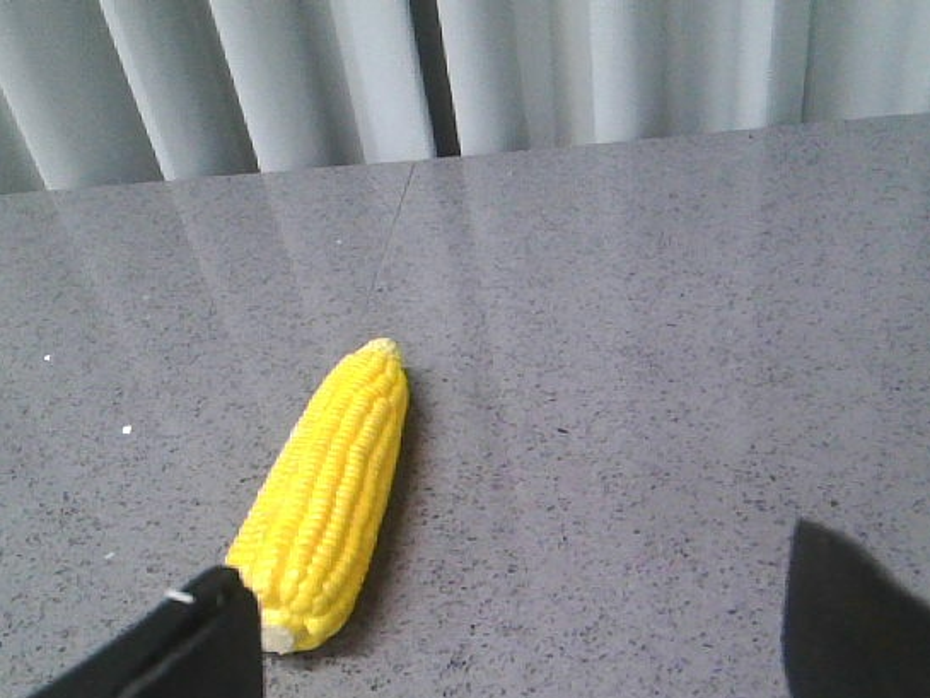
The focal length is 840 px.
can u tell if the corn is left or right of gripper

left

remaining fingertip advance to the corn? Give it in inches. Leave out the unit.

6.7

